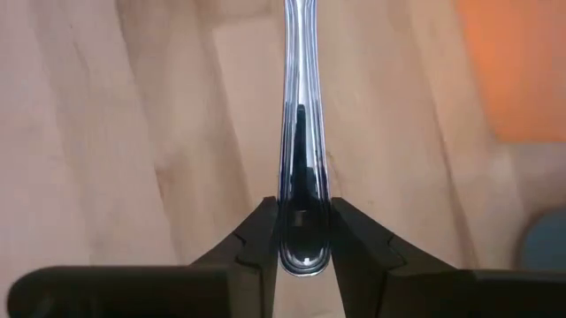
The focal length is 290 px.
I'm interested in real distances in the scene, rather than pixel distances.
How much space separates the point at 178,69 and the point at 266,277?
0.146 metres

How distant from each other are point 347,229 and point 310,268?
0.111 ft

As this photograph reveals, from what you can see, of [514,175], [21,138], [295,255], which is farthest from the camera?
[514,175]

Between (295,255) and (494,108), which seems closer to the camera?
(295,255)

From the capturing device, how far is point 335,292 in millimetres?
175

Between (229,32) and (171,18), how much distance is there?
0.036 metres

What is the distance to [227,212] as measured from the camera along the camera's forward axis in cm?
17.1

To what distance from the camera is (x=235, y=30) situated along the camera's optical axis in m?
0.177

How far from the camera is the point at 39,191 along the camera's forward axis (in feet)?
0.527

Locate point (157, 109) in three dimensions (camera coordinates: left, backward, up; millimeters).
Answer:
(73, -170, 30)

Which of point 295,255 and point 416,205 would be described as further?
point 416,205

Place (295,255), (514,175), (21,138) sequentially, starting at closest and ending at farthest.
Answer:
(295,255), (21,138), (514,175)

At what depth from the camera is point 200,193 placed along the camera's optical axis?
0.170 m

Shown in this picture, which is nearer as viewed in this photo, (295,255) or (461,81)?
(295,255)

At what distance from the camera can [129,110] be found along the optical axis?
0.168 metres

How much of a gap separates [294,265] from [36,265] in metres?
0.152

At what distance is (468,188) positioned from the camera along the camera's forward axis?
18.9cm

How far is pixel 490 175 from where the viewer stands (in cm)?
19.1

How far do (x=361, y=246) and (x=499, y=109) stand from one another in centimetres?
18.6

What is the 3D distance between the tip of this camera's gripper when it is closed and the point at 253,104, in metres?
0.090

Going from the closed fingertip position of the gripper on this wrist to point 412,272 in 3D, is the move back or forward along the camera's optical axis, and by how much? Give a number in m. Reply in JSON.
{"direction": "back", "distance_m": 0.052}

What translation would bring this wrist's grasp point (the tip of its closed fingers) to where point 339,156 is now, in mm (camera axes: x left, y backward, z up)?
(-26, -71, 21)

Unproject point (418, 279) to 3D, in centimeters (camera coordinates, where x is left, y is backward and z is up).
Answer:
(-2.6, -5.3, -2.2)

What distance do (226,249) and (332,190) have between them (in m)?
0.123

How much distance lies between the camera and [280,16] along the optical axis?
0.593 ft

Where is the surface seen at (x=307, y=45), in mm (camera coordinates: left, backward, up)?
(-10, -107, 43)

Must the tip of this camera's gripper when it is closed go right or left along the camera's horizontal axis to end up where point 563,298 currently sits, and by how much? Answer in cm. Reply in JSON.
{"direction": "right", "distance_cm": 2.4}
